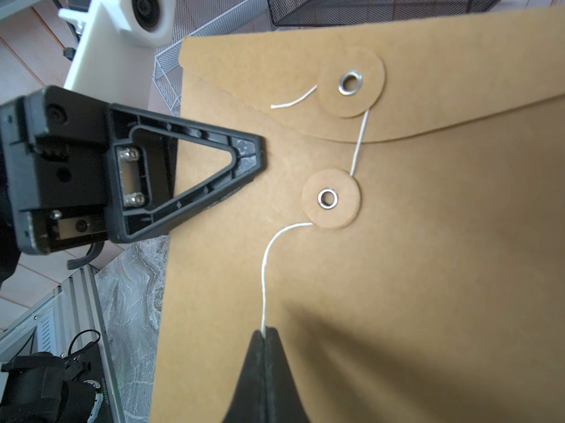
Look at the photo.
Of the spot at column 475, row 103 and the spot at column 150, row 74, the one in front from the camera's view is the spot at column 475, row 103.
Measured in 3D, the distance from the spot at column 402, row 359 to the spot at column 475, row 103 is 8 cm.
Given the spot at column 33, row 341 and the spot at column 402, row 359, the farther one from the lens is the spot at column 33, row 341.
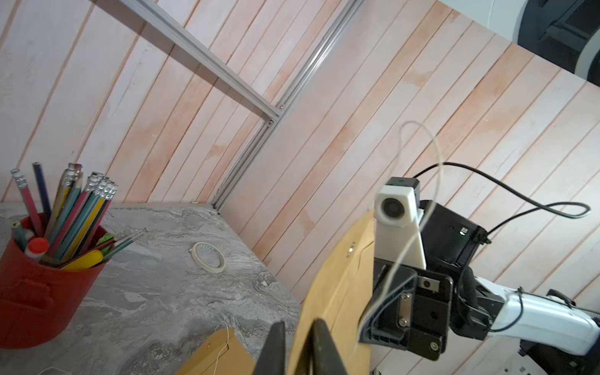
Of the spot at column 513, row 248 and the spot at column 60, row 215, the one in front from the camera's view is the spot at column 60, row 215.
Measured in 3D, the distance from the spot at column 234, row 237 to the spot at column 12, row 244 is 57 cm.
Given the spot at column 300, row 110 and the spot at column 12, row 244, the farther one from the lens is the spot at column 300, row 110.
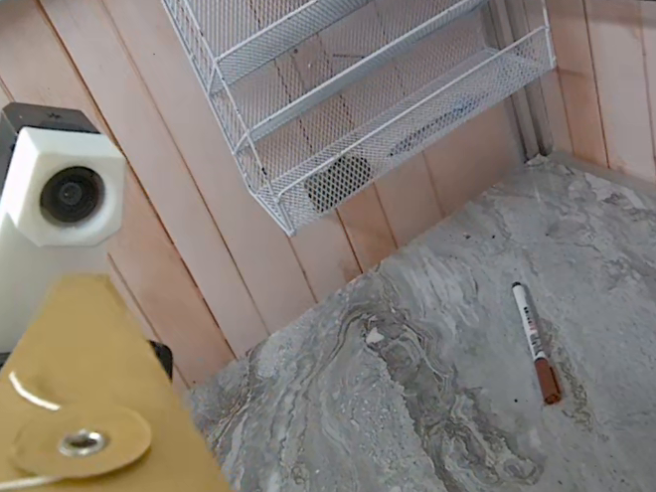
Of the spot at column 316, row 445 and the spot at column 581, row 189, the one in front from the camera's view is the spot at column 316, row 445.
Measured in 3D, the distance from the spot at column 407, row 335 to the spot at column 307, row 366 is 11 cm.
